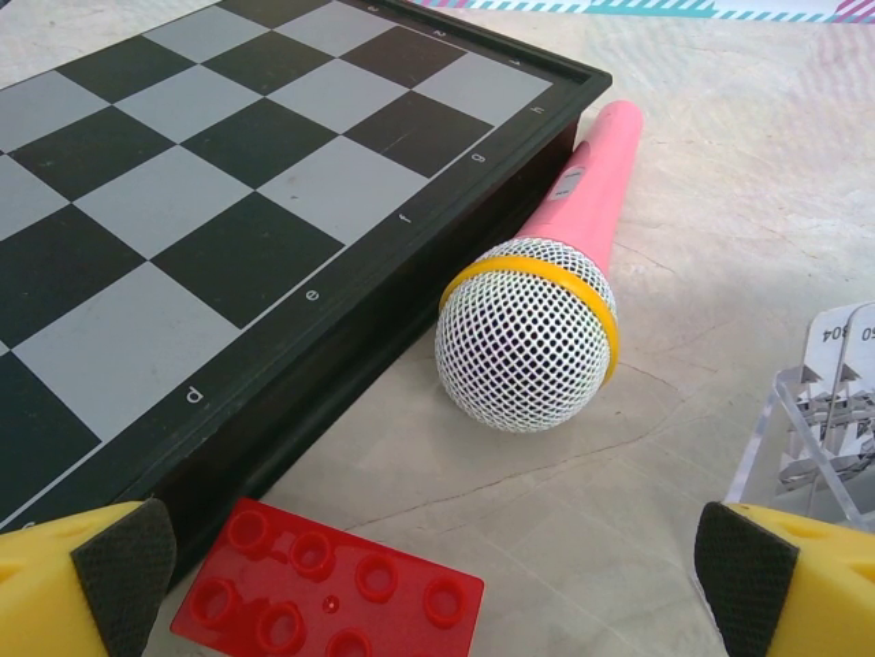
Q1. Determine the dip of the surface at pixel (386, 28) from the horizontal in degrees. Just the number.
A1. 0

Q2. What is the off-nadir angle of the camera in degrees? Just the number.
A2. 37

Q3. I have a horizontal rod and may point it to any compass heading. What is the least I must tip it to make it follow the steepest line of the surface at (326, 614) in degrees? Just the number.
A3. 6

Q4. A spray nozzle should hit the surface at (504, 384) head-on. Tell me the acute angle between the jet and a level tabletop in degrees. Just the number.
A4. 28

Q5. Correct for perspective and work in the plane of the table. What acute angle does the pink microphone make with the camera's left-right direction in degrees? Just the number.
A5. 59

